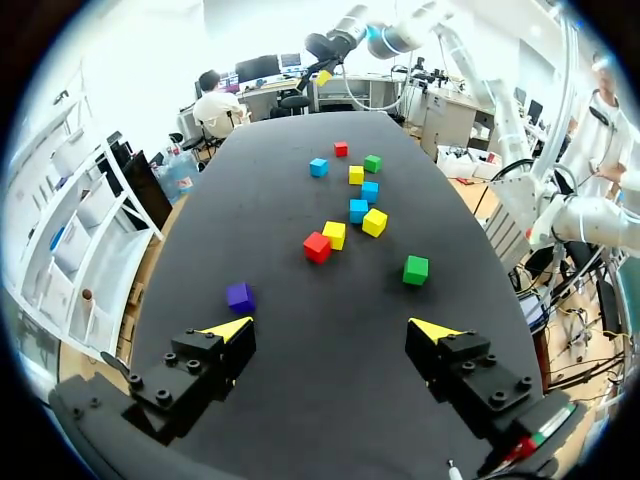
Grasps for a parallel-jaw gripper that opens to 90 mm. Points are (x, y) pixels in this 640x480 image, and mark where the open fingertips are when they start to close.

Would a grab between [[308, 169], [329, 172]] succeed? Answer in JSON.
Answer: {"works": true}

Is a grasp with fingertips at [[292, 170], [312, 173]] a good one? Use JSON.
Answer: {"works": false, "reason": "finger_hits_object"}

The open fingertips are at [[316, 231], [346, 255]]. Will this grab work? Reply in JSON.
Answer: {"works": true}

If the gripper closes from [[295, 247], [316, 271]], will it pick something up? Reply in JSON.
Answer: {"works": false, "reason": "slips"}

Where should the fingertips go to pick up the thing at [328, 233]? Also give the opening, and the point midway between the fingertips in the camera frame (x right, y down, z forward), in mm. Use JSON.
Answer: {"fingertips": [[298, 251], [352, 239]], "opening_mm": 87, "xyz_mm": [-6, 1, 332]}

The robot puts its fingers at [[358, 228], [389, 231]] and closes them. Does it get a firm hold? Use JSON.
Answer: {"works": true}

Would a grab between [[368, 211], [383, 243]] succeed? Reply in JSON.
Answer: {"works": false, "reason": "blocked"}

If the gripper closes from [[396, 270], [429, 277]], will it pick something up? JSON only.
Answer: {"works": true}

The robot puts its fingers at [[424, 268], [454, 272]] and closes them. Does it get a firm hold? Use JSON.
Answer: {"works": false, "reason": "finger_hits_object"}

